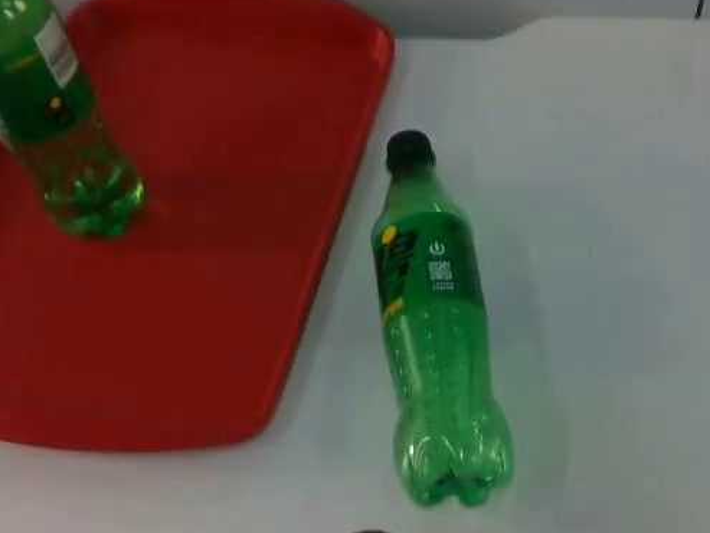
To be in the horizontal centre of the wrist-camera image, the tray at (150, 340) would need to be nudged to the right.
Considering only the image's vertical axis, the way the bottle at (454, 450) lies from the tray at (150, 340) is down.
from the camera's view, the bottle is, relative to the tray at (150, 340), on the right.
